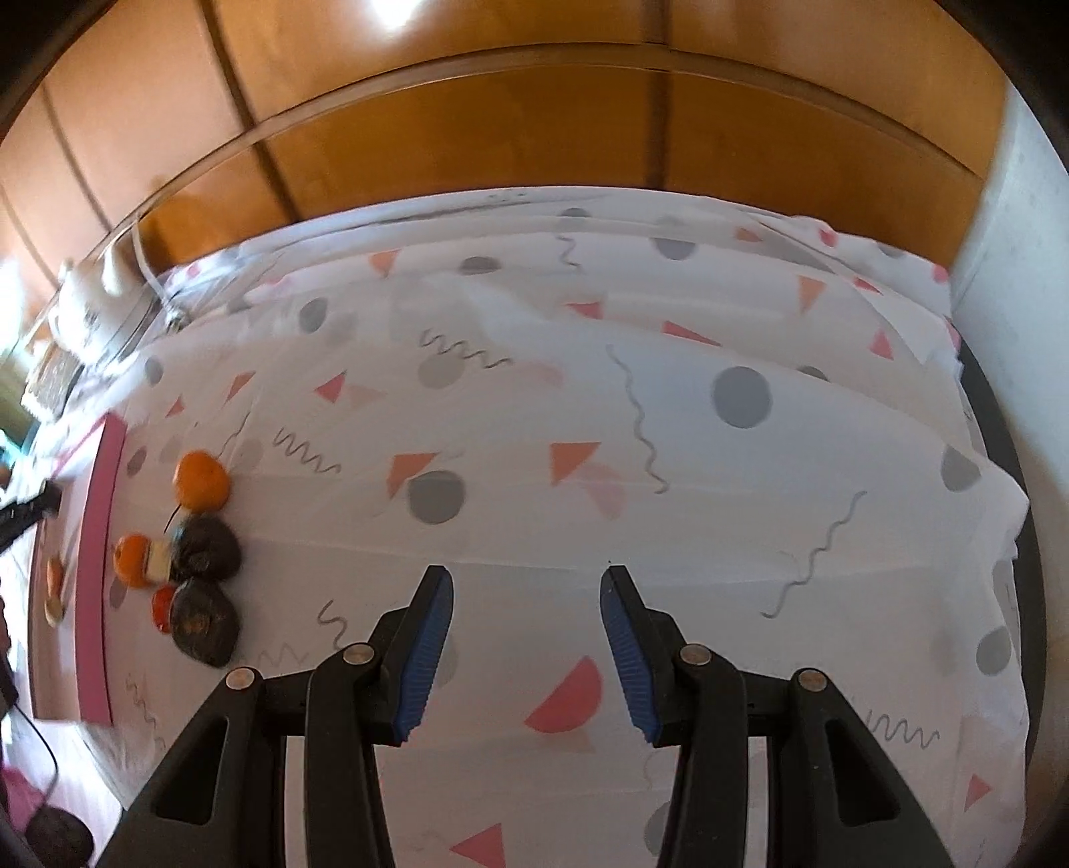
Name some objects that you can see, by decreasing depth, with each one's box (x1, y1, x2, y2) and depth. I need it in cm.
1. orange fruit: [173, 450, 231, 513]; 19.6 cm
2. dark round fruit: [172, 513, 242, 582]; 17.4 cm
3. dark round fruit: [170, 579, 240, 667]; 15.7 cm

